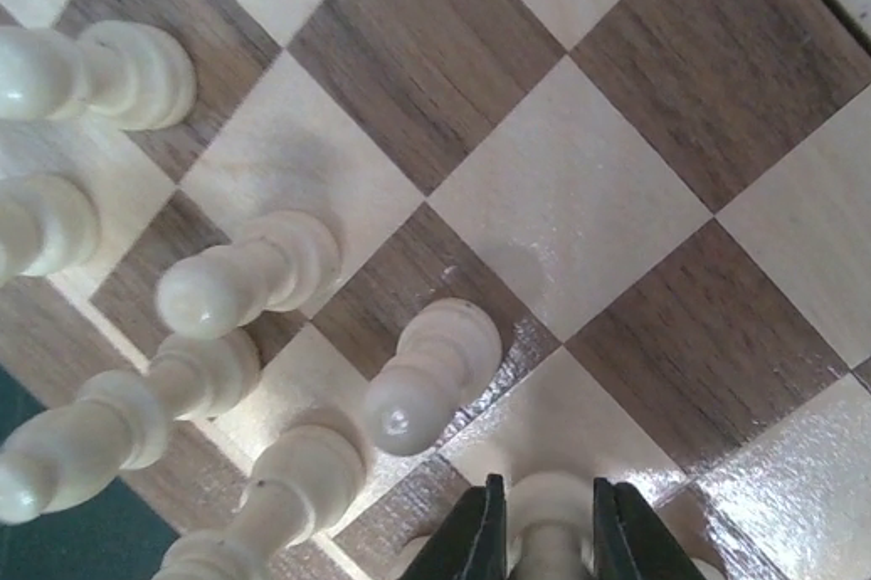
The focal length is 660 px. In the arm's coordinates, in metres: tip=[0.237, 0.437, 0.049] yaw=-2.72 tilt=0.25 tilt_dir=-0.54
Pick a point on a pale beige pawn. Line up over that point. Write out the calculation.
Pale beige pawn: pixel (550, 579)
Going straight down, the gripper lands at: (550, 516)
Error right in the image ≈ 0.001 m
Error up in the image ≈ -0.003 m
Image right, in the arm's axes = (cos(yaw), sin(yaw)) = (cos(-2.72), sin(-2.72)) = (-0.912, -0.409)
Image up, in the arm's axes = (-sin(yaw), cos(yaw)) = (0.409, -0.912)
Move = error right · image right + error up · image up = 0.001 · (-0.912, -0.409) + (-0.003) · (0.409, -0.912) = (-0.002, 0.002) m
Target = tip + move = (0.237, 0.437) + (-0.002, 0.002) = (0.235, 0.439) m
Distance to move = √((-0.002)² + 0.002²) = 0.003 m
Lined up before the move (within 0.02 m)? 0.003 < 0.02, so yes
